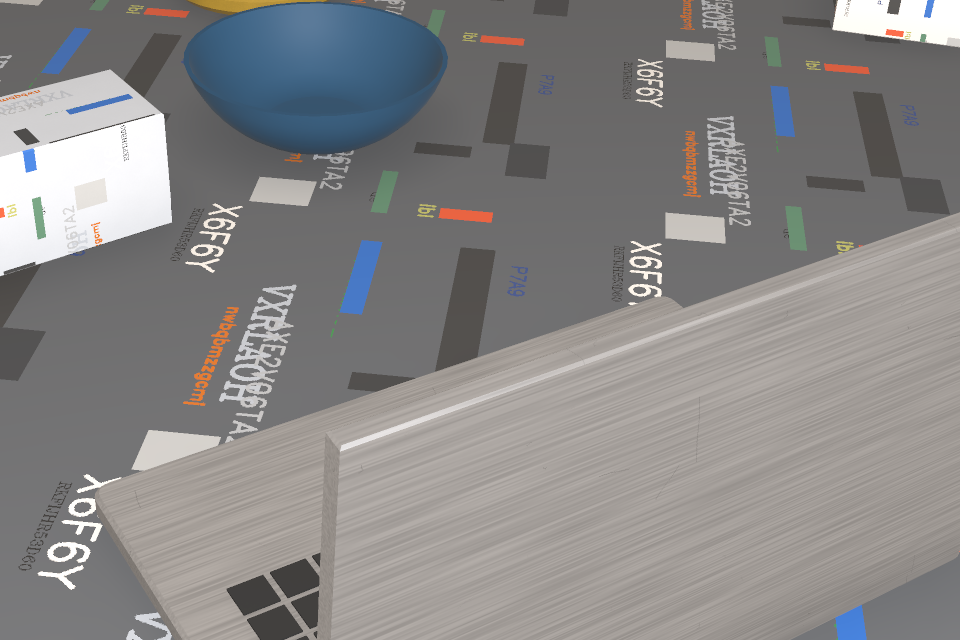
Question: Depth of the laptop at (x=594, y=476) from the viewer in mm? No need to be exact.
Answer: 470 mm from the camera.

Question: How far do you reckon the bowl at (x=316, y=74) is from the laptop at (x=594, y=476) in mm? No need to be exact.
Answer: The distance is about 582 mm.

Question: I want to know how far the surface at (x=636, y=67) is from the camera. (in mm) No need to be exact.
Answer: The camera is 1051 mm from the surface at (x=636, y=67).

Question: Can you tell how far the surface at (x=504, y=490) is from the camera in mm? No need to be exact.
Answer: Its depth is about 449 mm.

